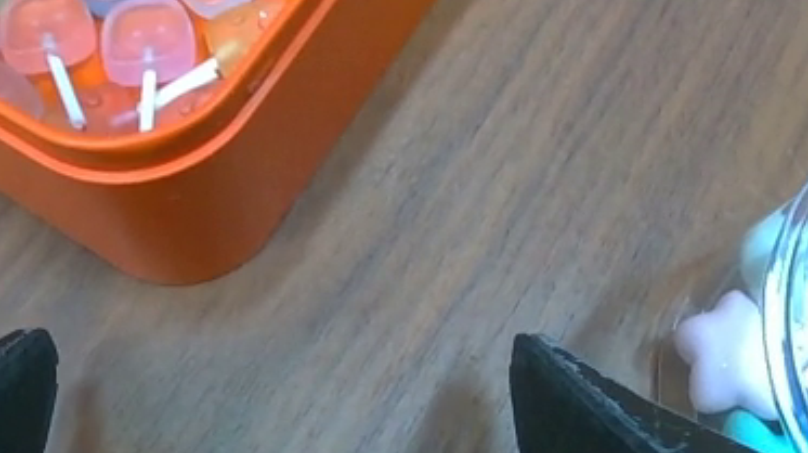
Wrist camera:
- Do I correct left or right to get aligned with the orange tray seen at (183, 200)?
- left
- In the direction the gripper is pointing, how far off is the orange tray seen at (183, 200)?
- 1.1 cm
